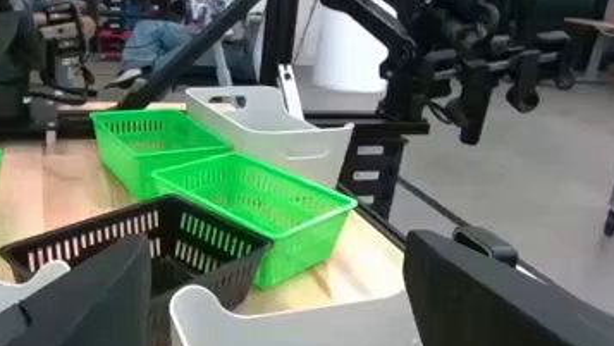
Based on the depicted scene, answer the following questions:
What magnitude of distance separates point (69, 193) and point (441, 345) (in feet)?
1.744

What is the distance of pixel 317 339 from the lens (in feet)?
1.141

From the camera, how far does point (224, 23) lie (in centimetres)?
76.1

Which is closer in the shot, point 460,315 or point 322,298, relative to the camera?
point 460,315

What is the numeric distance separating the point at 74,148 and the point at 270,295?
379 mm

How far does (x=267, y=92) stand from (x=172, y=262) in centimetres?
35.9

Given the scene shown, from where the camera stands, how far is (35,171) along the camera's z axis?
23.28 inches

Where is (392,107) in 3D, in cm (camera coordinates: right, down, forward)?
(13.7, -10.9, 95.0)

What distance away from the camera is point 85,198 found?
55.1 cm

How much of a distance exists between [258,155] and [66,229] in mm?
252

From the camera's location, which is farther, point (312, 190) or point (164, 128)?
point (164, 128)

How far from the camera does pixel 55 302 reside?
71 millimetres

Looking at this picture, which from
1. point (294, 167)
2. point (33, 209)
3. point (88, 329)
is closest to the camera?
point (88, 329)

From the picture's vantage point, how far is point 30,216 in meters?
0.498

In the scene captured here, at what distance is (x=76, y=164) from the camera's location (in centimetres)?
63.0

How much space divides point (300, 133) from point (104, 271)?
51.6cm

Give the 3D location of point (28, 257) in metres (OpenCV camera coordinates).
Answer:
(-0.186, 0.057, 0.350)

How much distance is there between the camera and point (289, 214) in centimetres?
53.6

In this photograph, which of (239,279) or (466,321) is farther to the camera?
(239,279)

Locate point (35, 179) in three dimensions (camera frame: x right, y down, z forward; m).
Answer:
(-0.296, 0.008, 0.572)

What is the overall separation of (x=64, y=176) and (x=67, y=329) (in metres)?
0.583

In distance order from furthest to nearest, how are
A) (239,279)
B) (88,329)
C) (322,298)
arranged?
(322,298), (239,279), (88,329)

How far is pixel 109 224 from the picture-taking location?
0.398 m
